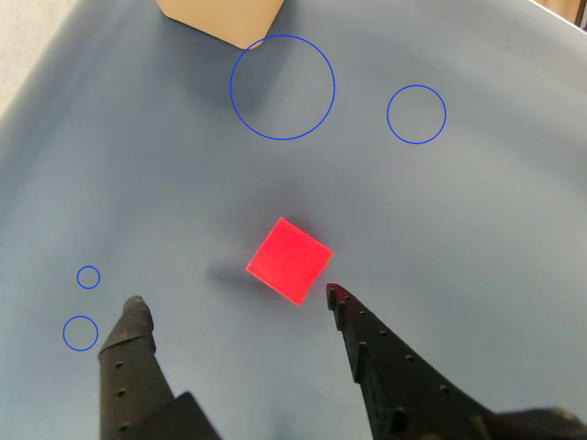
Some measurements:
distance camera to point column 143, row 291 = 6 in
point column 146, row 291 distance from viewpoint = 6 in
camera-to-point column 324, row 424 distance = 6 in
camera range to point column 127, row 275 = 6 in
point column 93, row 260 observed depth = 6 in
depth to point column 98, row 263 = 6 in
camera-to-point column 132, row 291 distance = 6 in
